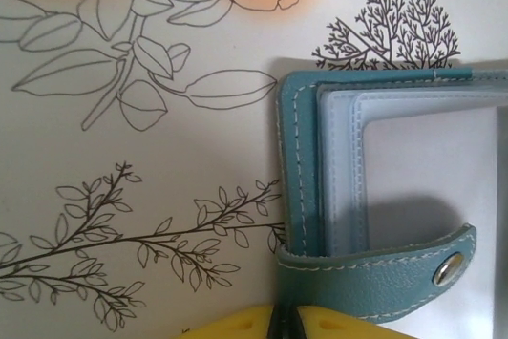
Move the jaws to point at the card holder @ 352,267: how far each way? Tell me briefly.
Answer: 0.014 m right and 0.018 m up in the gripper frame.
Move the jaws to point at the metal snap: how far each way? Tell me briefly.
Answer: 0.039 m right and 0.013 m up in the gripper frame.
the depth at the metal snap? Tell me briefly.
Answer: Roughly 0.091 m.
